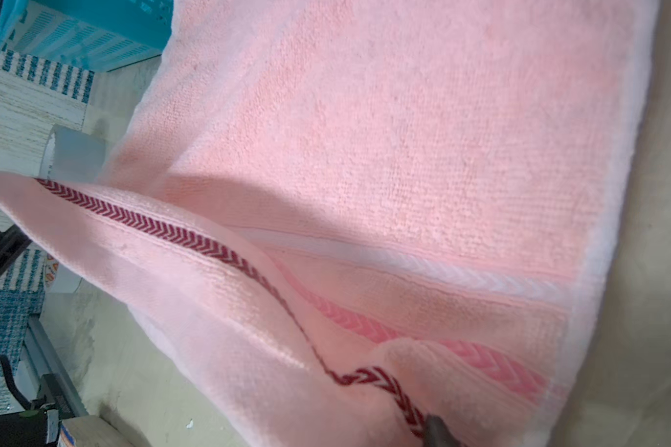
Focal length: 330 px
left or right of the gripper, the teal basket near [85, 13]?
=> Left, as far as I can tell.
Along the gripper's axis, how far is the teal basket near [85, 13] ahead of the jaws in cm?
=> 26.5 centimeters along the approach axis.
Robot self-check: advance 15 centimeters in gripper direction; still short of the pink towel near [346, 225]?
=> no
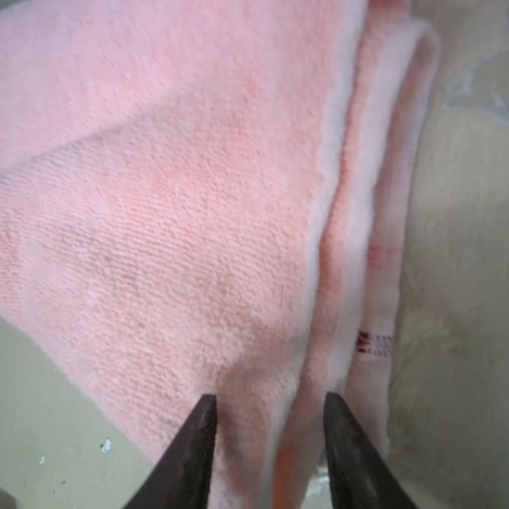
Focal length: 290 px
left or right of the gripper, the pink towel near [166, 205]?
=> Left, as far as I can tell.
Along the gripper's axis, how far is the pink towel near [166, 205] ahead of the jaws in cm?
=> 4.1 centimeters along the approach axis.
